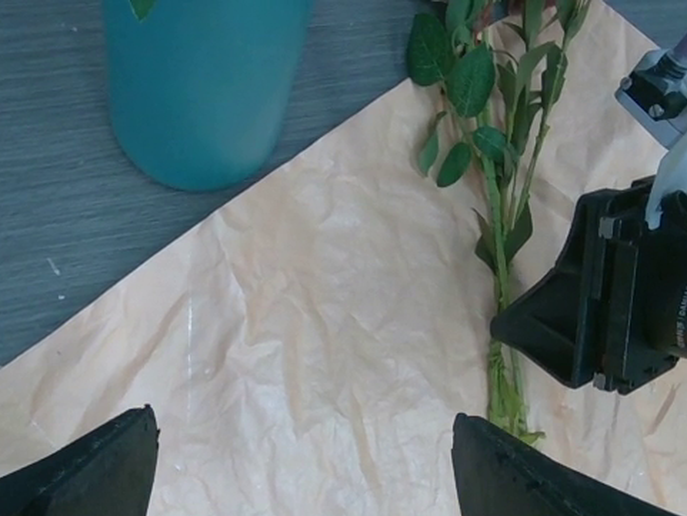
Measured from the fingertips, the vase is 16.9 centimeters away.
